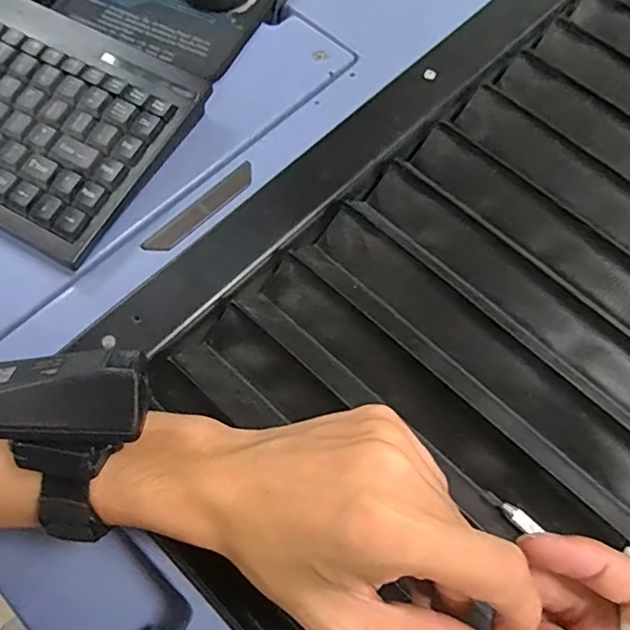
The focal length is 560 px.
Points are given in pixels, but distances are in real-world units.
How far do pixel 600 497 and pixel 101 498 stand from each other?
247 millimetres

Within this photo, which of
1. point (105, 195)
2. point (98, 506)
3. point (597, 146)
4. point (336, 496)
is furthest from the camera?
point (597, 146)

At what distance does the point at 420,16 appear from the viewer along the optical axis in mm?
425

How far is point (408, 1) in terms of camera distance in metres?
0.435

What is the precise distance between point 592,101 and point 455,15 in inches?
4.44

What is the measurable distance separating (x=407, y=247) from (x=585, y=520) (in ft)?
0.581

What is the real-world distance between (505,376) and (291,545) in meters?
0.186

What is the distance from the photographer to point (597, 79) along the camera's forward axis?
0.420m

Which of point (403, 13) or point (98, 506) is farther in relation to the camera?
point (403, 13)

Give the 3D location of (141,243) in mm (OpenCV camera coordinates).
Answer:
(-104, -42, 328)

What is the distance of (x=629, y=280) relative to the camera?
363 millimetres

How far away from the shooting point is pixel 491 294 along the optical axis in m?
0.351

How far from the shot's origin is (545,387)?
0.329m

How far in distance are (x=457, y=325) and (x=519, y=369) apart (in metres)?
0.042

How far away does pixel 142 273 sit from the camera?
0.321 metres

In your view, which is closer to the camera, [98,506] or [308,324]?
[98,506]

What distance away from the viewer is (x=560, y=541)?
0.675 ft

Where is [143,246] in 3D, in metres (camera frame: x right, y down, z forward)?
(-0.103, -0.040, 0.327)

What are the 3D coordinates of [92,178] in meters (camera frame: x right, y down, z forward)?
(-0.131, -0.078, 0.319)

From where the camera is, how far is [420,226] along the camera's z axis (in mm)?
361

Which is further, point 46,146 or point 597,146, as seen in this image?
point 597,146

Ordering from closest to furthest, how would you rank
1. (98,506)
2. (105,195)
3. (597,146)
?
1. (98,506)
2. (105,195)
3. (597,146)
